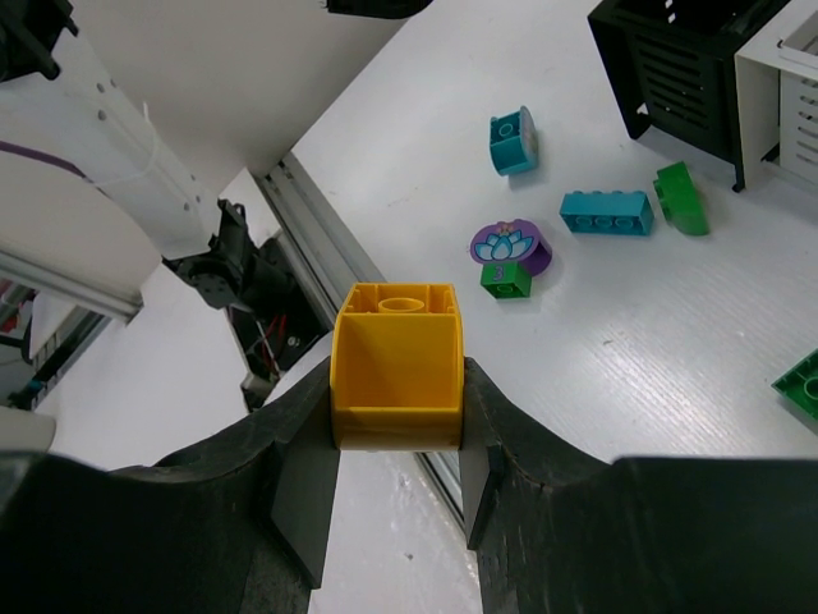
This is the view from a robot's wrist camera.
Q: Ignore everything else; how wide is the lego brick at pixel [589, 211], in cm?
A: About 3.2 centimetres across.
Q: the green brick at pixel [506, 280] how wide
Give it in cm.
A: Around 4.2 centimetres across.
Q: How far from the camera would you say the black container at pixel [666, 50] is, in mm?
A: Looks like 299 millimetres.
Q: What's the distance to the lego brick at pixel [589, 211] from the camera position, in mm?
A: I'd say 389 millimetres.
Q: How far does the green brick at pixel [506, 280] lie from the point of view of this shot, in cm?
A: 40.6 centimetres or so.
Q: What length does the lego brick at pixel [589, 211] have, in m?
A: 0.068 metres or so.
